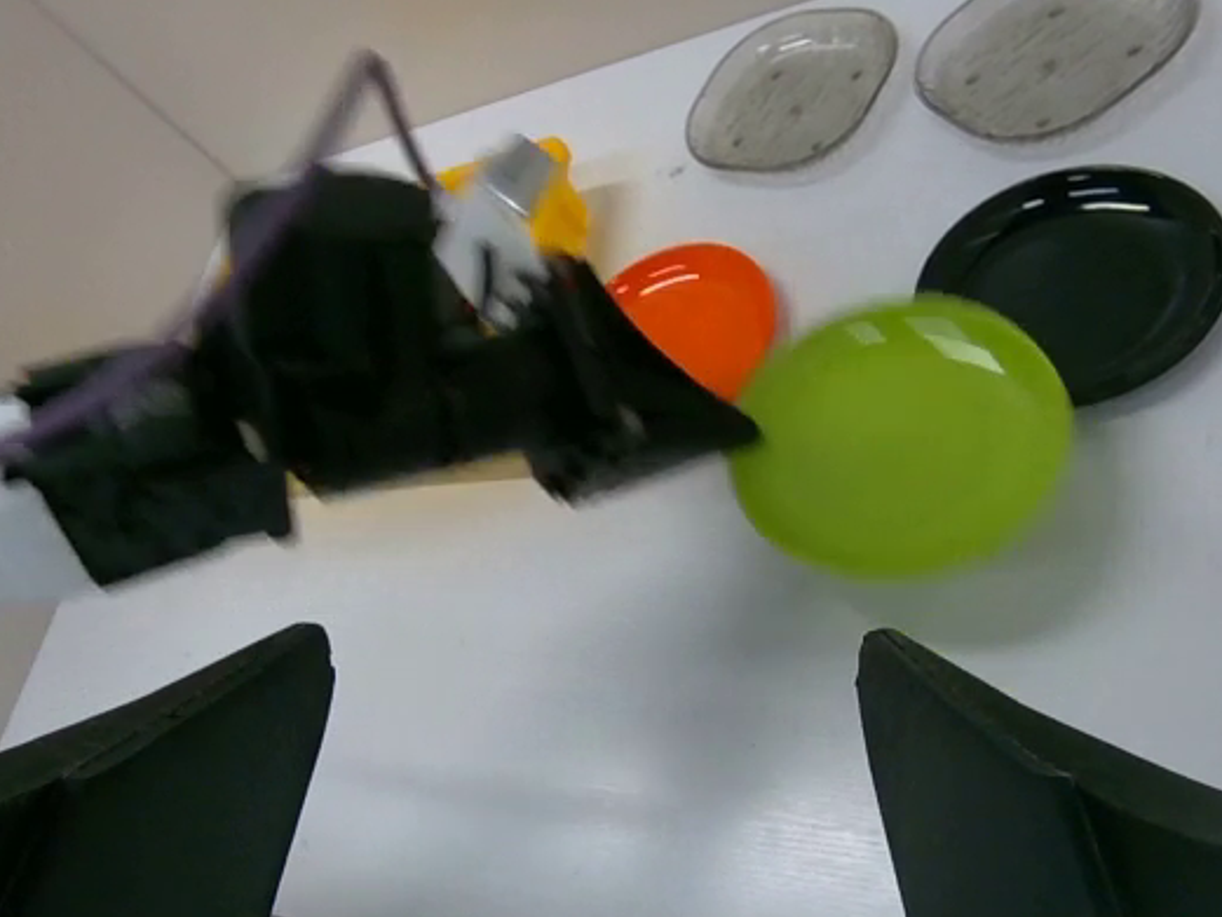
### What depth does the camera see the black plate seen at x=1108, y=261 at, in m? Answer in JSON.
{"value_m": 0.478}

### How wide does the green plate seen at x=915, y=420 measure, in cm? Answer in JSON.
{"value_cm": 15.1}

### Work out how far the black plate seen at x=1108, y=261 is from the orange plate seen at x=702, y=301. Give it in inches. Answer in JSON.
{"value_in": 9.4}

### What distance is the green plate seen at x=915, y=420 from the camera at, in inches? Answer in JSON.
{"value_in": 16.8}

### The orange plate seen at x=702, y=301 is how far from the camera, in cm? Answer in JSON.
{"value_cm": 60.4}

